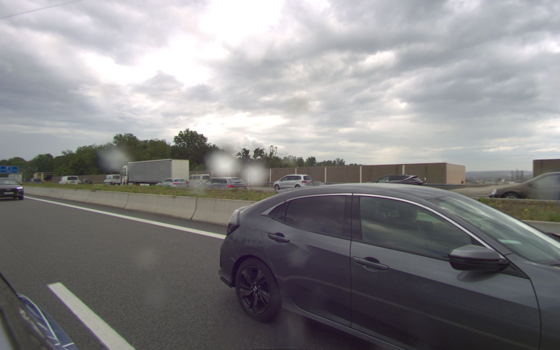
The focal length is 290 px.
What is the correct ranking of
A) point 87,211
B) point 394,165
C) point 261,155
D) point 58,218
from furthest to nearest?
point 261,155, point 394,165, point 87,211, point 58,218

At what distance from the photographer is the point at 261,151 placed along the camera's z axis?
54.7m

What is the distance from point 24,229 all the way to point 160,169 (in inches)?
1259

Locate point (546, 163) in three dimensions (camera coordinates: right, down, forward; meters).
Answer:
(22.70, -0.84, 24.43)

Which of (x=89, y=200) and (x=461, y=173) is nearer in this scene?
(x=89, y=200)

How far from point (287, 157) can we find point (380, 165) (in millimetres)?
31318

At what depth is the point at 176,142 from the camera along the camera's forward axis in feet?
235

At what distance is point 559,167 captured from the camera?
78.4ft

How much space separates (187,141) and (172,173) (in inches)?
1340

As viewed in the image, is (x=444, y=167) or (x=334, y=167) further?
(x=334, y=167)

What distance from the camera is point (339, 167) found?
122 feet

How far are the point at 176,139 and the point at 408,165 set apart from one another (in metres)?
55.1

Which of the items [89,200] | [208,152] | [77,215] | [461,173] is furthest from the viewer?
[208,152]

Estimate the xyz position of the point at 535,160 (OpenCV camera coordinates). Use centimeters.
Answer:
(2223, -113, 2484)

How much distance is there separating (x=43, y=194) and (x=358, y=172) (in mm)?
32761

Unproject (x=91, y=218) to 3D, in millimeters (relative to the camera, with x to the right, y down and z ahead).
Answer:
(-7219, 1684, 11376)

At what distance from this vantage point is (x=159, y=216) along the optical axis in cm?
1187

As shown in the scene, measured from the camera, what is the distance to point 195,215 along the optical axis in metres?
10.4

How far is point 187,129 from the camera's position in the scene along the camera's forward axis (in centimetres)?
7118

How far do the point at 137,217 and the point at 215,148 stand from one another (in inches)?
2547

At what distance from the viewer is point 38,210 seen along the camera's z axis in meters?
14.7

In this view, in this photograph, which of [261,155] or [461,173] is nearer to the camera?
[461,173]

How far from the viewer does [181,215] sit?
10914 millimetres
